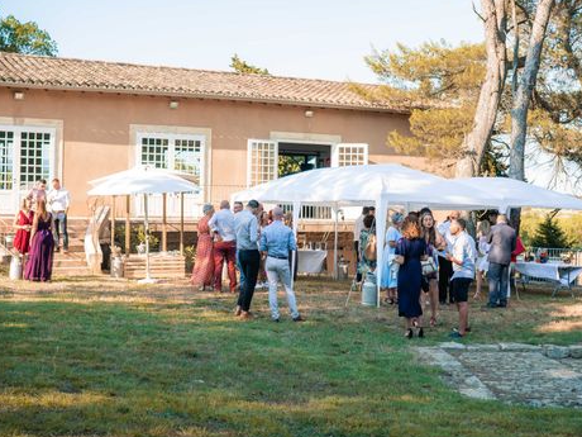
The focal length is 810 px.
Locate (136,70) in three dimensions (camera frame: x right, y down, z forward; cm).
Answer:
(-449, -429, 2358)

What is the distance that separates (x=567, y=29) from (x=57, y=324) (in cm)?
1772

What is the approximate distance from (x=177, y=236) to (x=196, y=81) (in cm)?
466

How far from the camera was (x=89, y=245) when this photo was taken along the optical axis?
58.7ft

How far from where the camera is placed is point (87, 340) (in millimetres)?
8688

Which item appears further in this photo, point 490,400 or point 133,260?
point 133,260

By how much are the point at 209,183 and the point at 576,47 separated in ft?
36.4

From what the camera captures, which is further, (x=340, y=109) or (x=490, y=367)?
(x=340, y=109)

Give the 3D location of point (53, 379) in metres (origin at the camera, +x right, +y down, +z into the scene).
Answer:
(-1.95, 1.32, 6.73)

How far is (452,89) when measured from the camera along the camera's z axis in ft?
75.0

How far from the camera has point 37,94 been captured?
21.3 meters

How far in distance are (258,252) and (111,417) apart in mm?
5734

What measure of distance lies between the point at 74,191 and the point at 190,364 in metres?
14.7

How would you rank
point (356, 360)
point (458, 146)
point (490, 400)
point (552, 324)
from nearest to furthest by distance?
point (490, 400) → point (356, 360) → point (552, 324) → point (458, 146)

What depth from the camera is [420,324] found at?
10480 millimetres

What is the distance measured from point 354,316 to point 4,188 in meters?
12.3

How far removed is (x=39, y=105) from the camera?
21.4 metres

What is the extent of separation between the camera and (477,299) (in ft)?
50.0

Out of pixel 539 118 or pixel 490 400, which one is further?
pixel 539 118

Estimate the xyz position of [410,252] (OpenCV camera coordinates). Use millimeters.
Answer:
(1527, 436, 10341)

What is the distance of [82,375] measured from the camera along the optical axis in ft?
22.9

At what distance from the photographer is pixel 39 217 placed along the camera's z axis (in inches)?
561

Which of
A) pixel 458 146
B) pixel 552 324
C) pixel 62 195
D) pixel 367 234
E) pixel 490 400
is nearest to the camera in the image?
pixel 490 400
